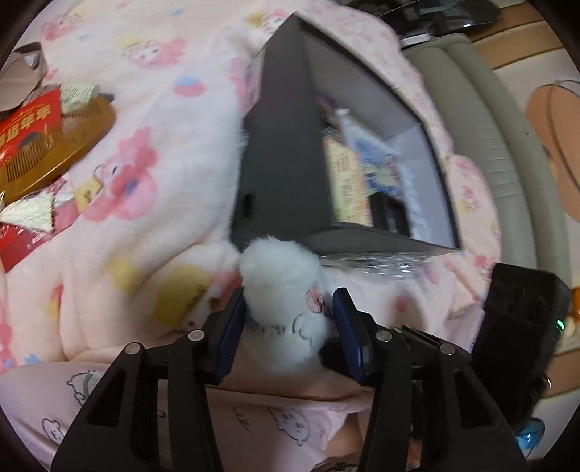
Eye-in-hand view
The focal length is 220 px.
Depth reading at pixel [241, 108]? Round it. Tell me briefly.
The distance from the camera to pixel [241, 108] is 17 centimeters.
So how far away from us is the pink blanket at [152, 91] in this picture? Round it. Answer in a sentence.
The pink blanket at [152, 91] has a depth from the camera of 14 centimeters.
Please compute the straight-line distance between the pink blanket at [152, 91] and the white fluffy plush toy at [286, 309]. Round it. Answer in a sentence.
As the crow flies, the pink blanket at [152, 91] to the white fluffy plush toy at [286, 309] is 21 centimeters.
Find the depth of the black box at [276, 145]. Round it. Answer in a sentence.
The distance from the camera to the black box at [276, 145] is 13 centimeters.
Is distance camera to the white fluffy plush toy at [286, 309] smaller than 5 centimeters? Reply YES or NO.
NO
Estimate how far from the lens pixel [177, 123] is. Round it. Tell me briefly.
From the lens, pixel [177, 123] is about 13 centimeters away.
